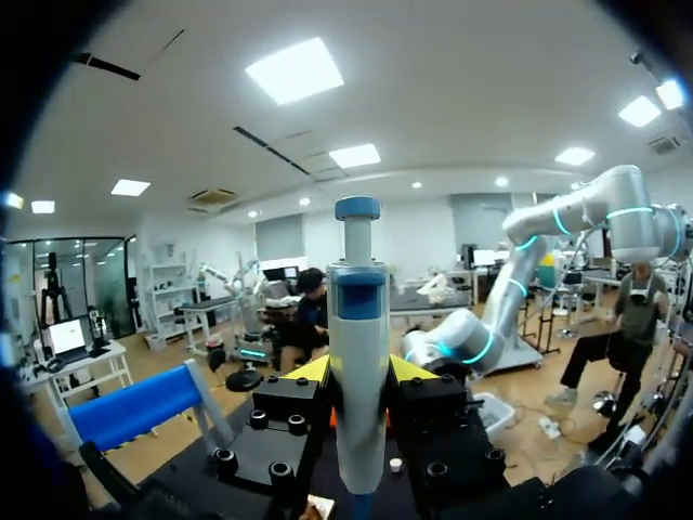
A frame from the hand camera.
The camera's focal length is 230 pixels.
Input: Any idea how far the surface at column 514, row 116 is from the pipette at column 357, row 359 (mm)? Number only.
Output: 2990
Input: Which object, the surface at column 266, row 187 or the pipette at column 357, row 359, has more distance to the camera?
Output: surface at column 266, row 187
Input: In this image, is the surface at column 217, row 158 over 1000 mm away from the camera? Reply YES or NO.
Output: YES.
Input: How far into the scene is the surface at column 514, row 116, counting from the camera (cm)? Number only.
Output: 169.3
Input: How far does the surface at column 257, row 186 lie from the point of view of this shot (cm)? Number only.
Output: 353.9
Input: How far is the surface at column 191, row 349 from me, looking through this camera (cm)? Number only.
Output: 285.5
